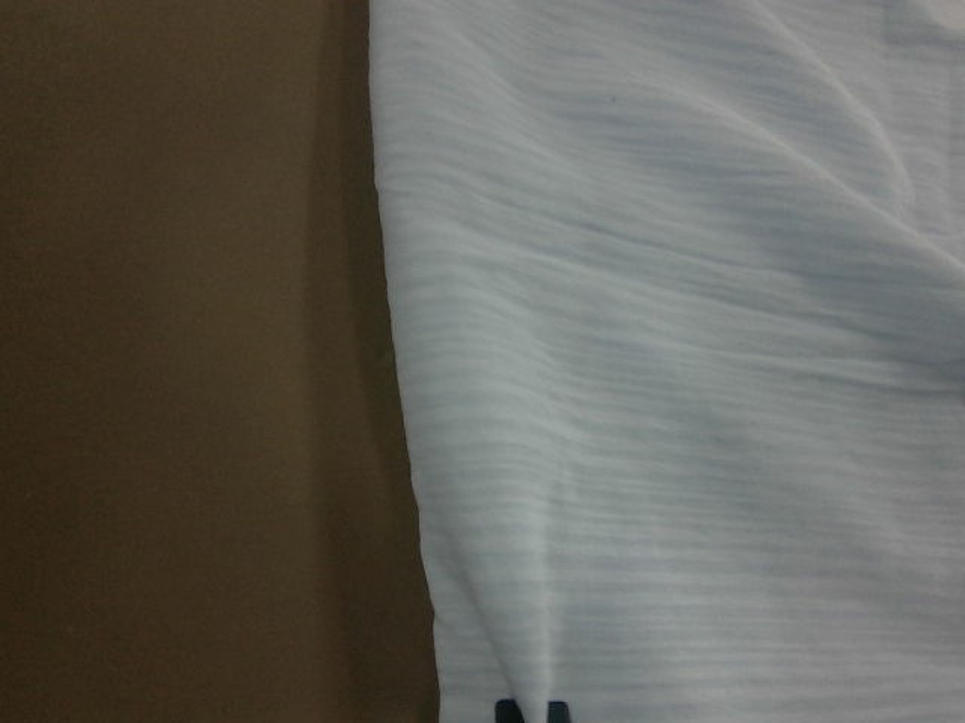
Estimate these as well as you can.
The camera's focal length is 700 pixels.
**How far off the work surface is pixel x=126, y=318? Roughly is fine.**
~0 millimetres.

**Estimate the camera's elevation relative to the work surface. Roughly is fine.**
~182 millimetres.

